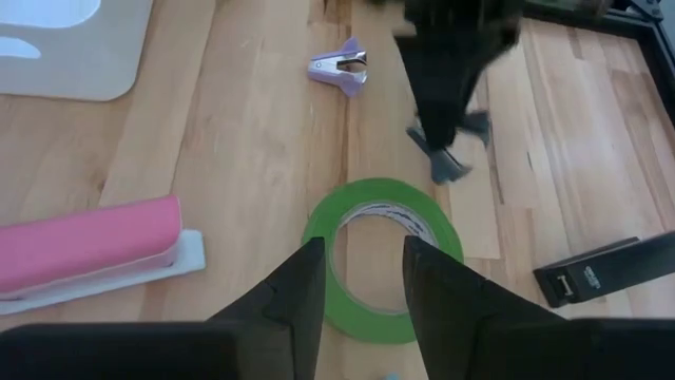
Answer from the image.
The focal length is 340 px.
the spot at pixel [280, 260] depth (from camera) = 10 inches.
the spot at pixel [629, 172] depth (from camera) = 14 inches.
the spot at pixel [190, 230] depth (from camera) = 10 inches.
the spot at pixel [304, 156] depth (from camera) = 12 inches.
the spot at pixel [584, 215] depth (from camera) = 13 inches.
